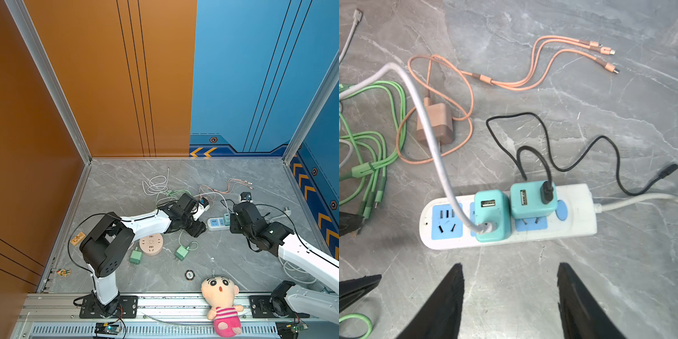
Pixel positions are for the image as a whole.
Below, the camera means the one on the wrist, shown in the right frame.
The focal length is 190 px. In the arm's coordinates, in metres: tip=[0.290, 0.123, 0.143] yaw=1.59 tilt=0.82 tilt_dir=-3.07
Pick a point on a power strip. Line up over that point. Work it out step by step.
Power strip: pixel (577, 205)
Where the gripper would land: (518, 254)
Error right in the picture ≈ 0.064 m
Error up in the picture ≈ 0.048 m
Picture right, in the arm's axes = (cos(yaw), sin(yaw)) = (cos(1.59), sin(1.59)) = (-0.019, 1.000)
Picture up, in the arm's axes = (-sin(yaw), cos(yaw)) = (-1.000, -0.019)
Move = error right × picture right + error up × picture up = 0.064 × (-0.019, 1.000) + 0.048 × (-1.000, -0.019) = (-0.049, 0.063) m
Goal = tip + move = (0.290, 0.123) + (-0.049, 0.063) = (0.241, 0.186) m
Length of the move = √((-0.049)² + 0.063²) = 0.080 m
Lined up before moving (within 0.02 m)? 0.080 ≥ 0.02, so no
